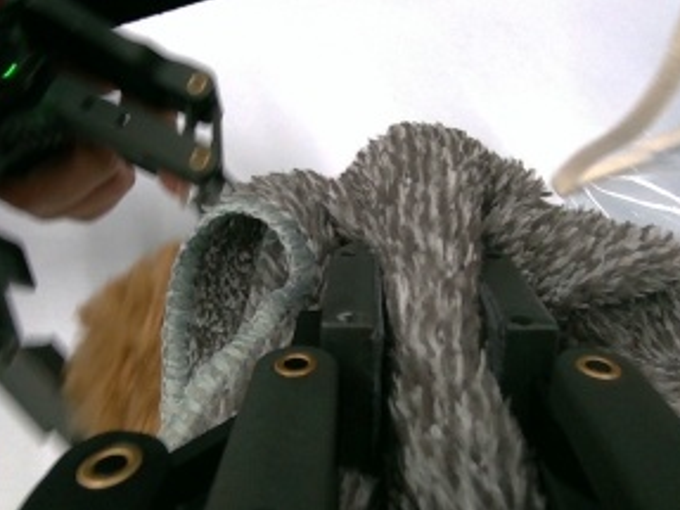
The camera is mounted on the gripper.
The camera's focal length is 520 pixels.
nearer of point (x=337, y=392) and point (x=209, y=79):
Point (x=337, y=392).
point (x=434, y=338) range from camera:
7.6 cm.
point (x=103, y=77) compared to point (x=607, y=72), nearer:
Point (x=103, y=77).
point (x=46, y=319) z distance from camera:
27.3 cm.
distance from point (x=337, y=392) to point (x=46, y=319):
25.9 cm.
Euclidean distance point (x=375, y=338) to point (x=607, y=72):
30.9 cm.
